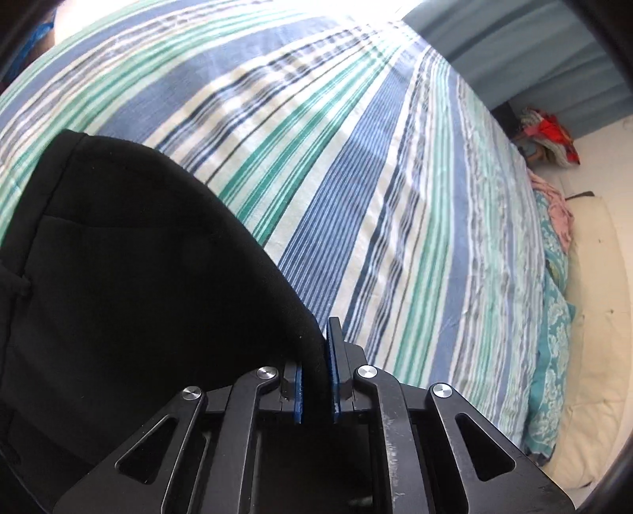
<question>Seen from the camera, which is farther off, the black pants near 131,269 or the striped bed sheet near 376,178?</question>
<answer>the striped bed sheet</answer>
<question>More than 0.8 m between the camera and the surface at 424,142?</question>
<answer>no</answer>
